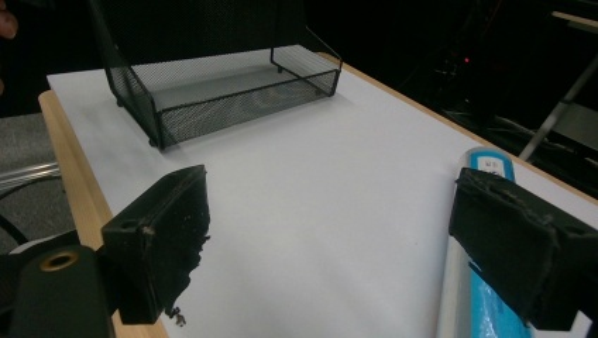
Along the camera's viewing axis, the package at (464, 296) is 220mm out.
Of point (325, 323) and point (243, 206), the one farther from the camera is point (243, 206).
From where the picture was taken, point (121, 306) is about 67mm away.
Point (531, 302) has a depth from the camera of 64mm.
